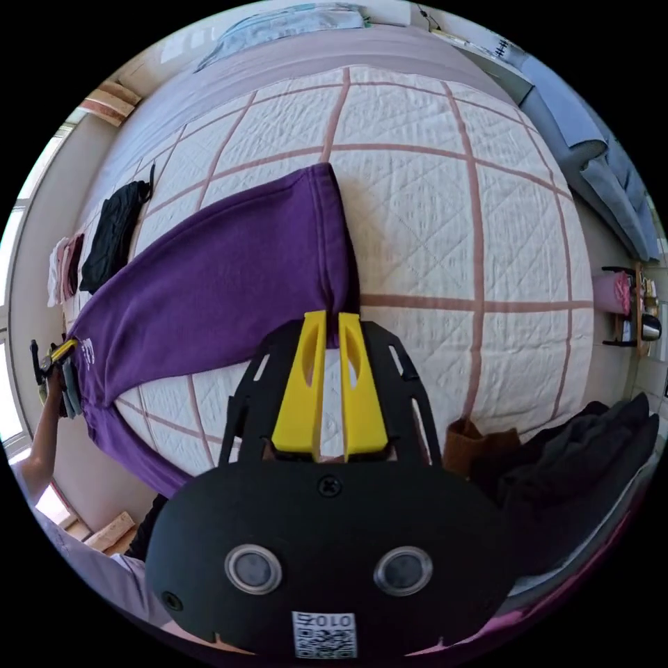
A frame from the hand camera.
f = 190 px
**Question:** Let me know whether the surface at (477, 404) is farther from the camera than 7.9 centimeters. True or false?
**Answer:** True

**Question:** Roughly how far is the surface at (374, 216) from the surface at (193, 391) in the actual scene? Reply in plain English.
**Answer:** 31.5 centimeters or so.

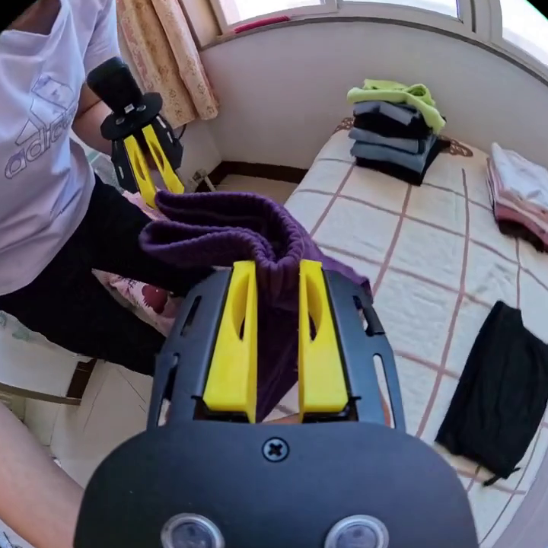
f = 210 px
**Question:** Let me know whether the surface at (415, 270) is farther from the camera than 110 centimeters. True or false?
**Answer:** False

**Question:** Roughly how far is the surface at (348, 345) from the surface at (387, 175) in the actual scene? Reply in plain English.
**Answer:** 75.4 centimeters or so.

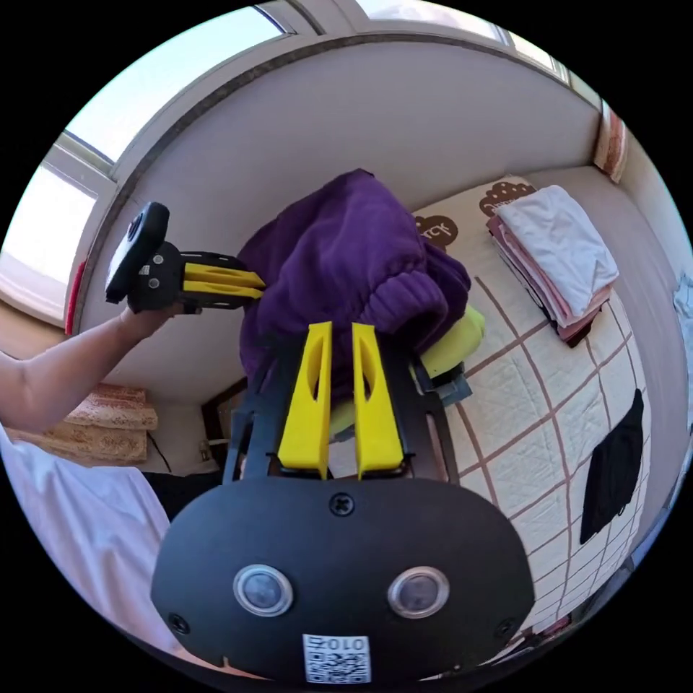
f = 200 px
**Question:** Let me know whether the surface at (295, 522) is farther from the camera than 2 centimeters. True or false?
**Answer:** True

**Question:** Roughly how far is the surface at (295, 522) from the surface at (272, 519) in the actual scene? Reply in plain English.
**Answer:** 0.6 centimeters or so.

